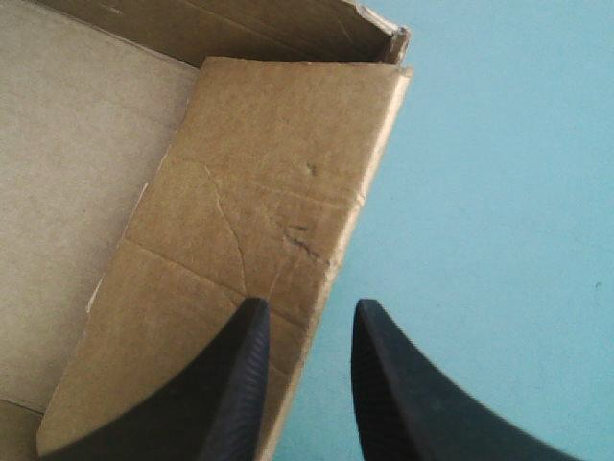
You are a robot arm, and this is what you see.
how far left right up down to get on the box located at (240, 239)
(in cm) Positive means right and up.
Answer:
(-2.3, 1.0)
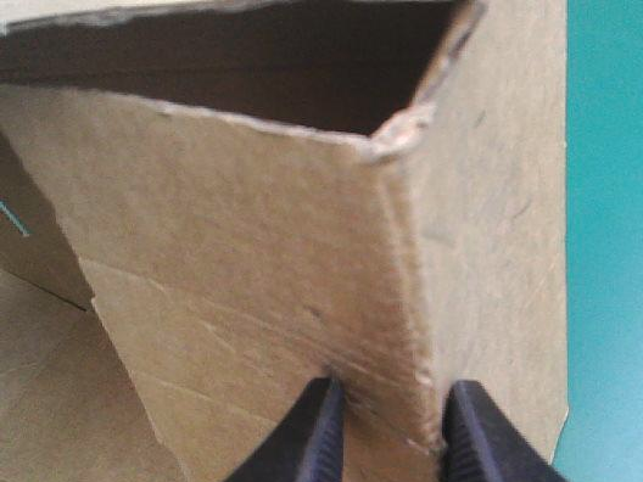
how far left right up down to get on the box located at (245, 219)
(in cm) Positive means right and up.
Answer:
(-2.6, 4.3)
